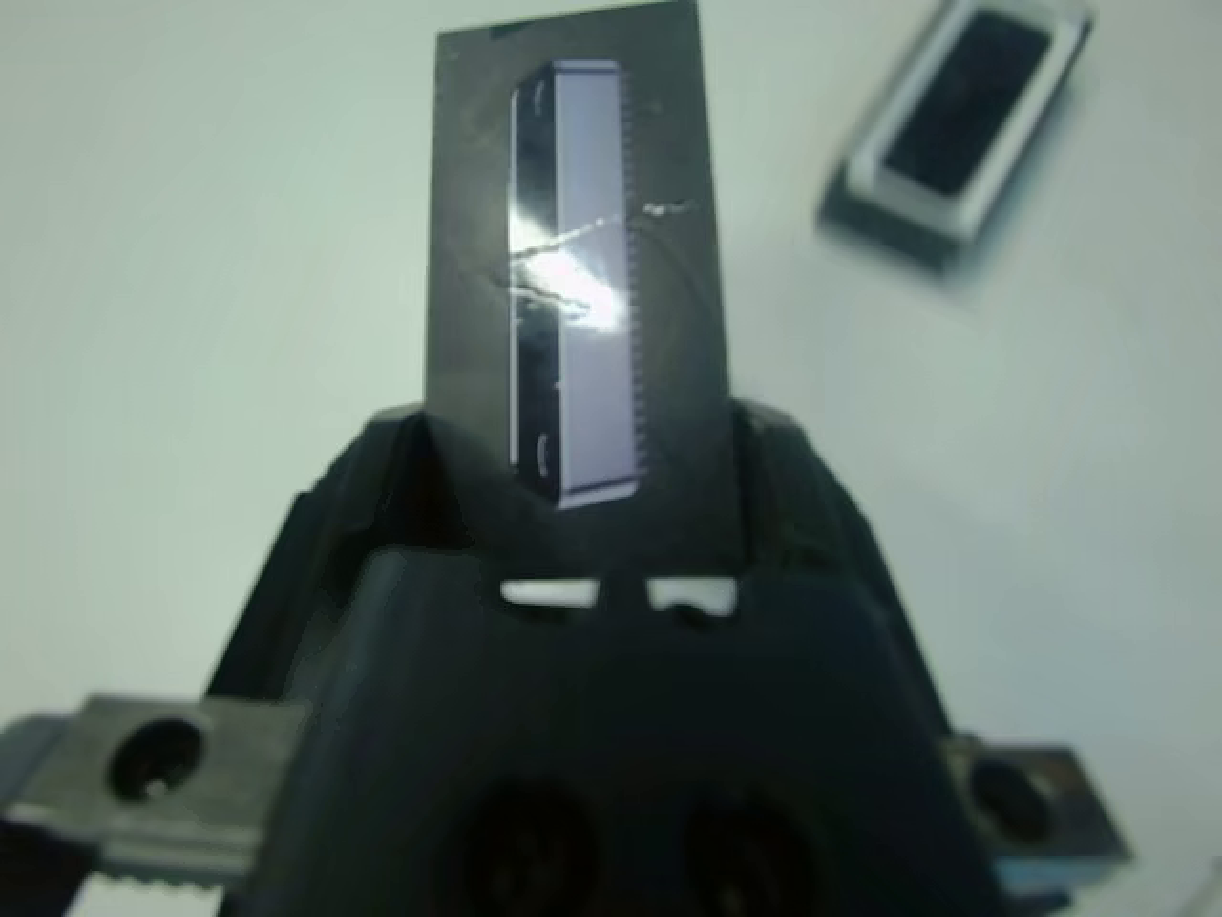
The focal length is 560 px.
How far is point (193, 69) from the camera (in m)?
0.25
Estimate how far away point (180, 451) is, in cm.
20.7
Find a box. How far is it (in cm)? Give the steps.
Location: (579, 383)
Endpoints: (427, 310), (718, 285)
Size in the image = sqrt((718 - 427)^2 + (310 - 285)^2) = 292 px
Actual size: about 5.4 cm
Distance = focal length * actual size / size in the image = 560 * 5.4 / 292 = 10.4 cm
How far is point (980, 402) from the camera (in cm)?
17.2
